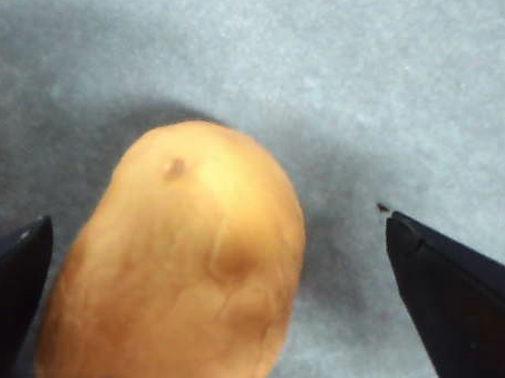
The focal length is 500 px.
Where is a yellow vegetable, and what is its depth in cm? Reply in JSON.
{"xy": [173, 294], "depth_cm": 11.3}
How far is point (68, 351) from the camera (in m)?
0.114
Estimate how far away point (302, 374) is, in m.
0.158
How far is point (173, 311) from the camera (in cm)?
11.2
